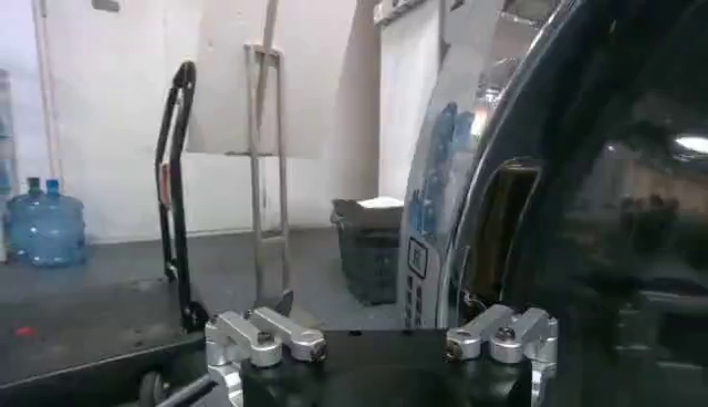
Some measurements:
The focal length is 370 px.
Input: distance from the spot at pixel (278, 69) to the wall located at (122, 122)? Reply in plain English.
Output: Straight-line distance, the spot at pixel (278, 69) to the wall located at (122, 122): 1.97 meters.
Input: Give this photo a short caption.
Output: Gripper view of a storage area
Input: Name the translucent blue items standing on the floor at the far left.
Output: Large water bottles
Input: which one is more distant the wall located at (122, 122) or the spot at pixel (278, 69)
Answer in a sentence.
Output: In this photo, of the wall located at (122, 122) and the spot at pixel (278, 69), the more distant one is the wall located at (122, 122).
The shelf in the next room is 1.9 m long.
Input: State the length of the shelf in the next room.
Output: The shelf in the next room is 1.9 m long.
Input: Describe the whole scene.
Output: A gripper with silver metal fingers is seen at the bottom of an indoor space with a pale wall and a grey floor. Blue water bottles, upright metal handles and a dark basket-like container stand in the background. A large, glossy dark curved surface fills the right side.
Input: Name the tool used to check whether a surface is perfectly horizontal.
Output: A spirit level
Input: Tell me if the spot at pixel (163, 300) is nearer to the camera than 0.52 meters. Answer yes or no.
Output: no
